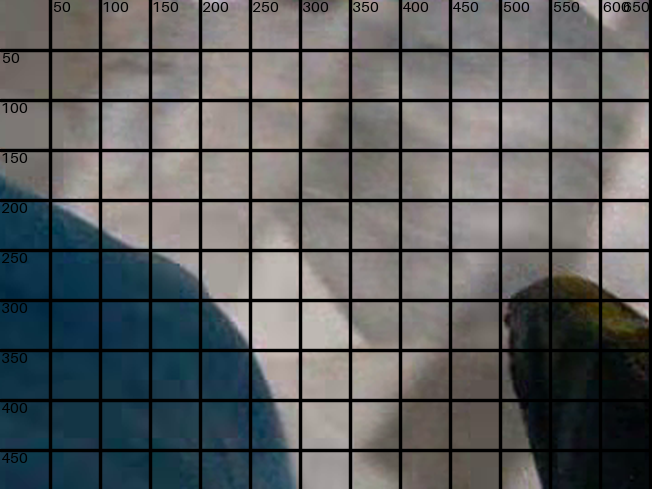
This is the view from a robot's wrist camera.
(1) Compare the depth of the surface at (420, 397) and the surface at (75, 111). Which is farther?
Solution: the surface at (75, 111)
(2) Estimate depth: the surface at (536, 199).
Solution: 0.779 meters
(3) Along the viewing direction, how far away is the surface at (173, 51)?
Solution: 0.895 meters
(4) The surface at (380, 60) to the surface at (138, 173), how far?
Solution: 0.307 meters
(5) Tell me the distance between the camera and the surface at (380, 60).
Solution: 0.869 meters
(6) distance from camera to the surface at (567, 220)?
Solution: 0.767 meters
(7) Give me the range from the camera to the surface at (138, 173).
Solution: 0.819 meters
